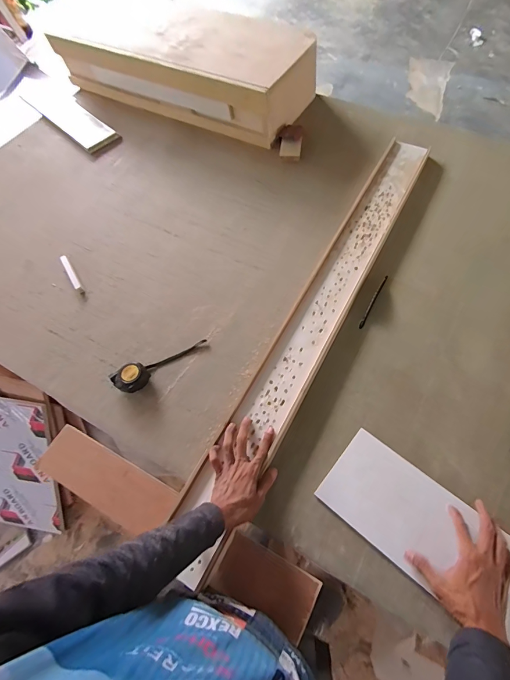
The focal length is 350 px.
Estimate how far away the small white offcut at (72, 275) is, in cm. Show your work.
Opposite edges: (62, 255), (82, 295)
Actual size ≈ 11.2 cm
Size in pixels = √((82 - 62)² + (295 - 255)²) = 45 px
Depth = focal length · actual size / size in pixels = 350 · 11.2 / 45 = 87.1 cm
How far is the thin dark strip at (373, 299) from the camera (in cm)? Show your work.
Opposite edges: (386, 275), (359, 329)
Actual size ≈ 13.9 cm
Size in pixels = √((386 - 359)² + (329 - 275)²) = 60 px
Depth = focal length · actual size / size in pixels = 350 · 13.9 / 60 = 81.1 cm
